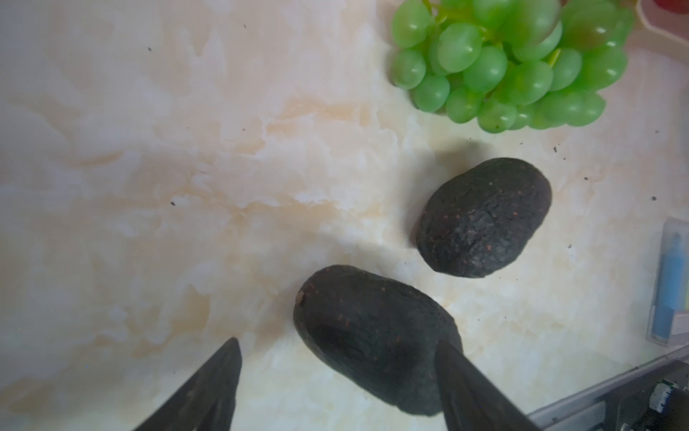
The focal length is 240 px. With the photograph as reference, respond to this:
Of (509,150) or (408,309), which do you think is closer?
(408,309)

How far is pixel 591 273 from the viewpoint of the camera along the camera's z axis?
0.782ft

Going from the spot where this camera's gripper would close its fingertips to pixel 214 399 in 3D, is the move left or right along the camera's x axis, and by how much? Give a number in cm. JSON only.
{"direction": "left", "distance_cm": 3.7}

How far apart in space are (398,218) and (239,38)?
0.121m

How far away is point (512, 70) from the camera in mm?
116

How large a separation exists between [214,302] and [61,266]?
0.058 m

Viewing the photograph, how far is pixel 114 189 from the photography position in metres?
0.099

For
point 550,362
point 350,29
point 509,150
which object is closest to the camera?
point 350,29

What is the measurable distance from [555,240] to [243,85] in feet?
0.880

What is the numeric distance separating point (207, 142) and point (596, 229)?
34.0 centimetres

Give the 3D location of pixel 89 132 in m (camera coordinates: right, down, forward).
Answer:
(-0.097, -0.030, 0.095)

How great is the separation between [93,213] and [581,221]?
35.2 cm

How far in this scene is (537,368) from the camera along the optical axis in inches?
8.49

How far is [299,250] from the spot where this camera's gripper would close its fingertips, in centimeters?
5.2

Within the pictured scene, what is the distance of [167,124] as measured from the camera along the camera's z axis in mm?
103

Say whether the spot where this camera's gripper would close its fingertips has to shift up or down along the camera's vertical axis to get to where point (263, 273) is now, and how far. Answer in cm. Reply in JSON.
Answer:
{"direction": "up", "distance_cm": 2.3}

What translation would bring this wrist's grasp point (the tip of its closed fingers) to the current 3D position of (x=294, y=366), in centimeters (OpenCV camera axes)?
(-2.3, 2.7, 3.8)

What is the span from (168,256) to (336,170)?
8.8 cm

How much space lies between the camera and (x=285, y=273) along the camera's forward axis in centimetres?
12.7

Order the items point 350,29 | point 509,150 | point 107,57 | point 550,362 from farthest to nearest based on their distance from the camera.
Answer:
point 550,362 → point 509,150 → point 350,29 → point 107,57

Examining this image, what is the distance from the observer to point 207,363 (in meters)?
0.079

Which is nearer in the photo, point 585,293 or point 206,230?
point 206,230

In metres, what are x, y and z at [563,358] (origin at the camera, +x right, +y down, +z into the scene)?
(0.217, 0.128, 0.230)

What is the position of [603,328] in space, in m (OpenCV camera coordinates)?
(0.280, 0.112, 0.253)

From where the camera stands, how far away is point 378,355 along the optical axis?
0.097m

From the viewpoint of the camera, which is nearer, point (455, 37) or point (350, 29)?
point (455, 37)

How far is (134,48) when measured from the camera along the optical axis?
3.85 inches
